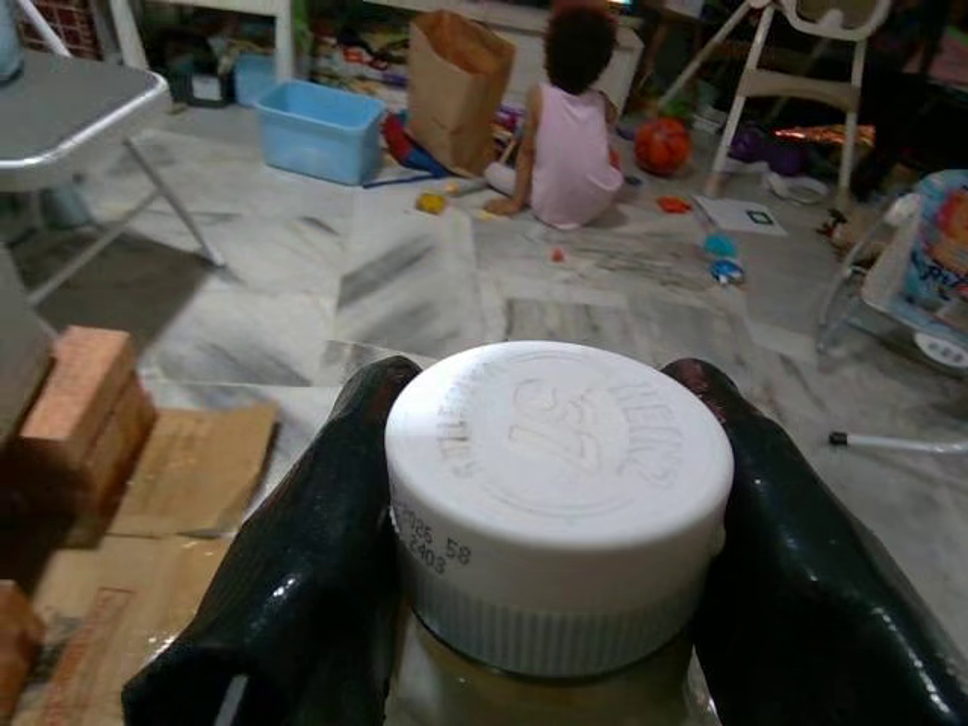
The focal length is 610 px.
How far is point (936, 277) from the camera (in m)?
1.470
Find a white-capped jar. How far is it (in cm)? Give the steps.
Pixel: (563, 475)
Edge pixels: (394, 509), (723, 509)
Span in pixels = 723 - 394 = 329 px
Physical span ≈ 3.2 cm
Distance = focal length · physical span / span in pixels = 610 · 3.2 / 329 = 5.9 cm
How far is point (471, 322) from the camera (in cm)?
129.9
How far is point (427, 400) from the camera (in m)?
0.069
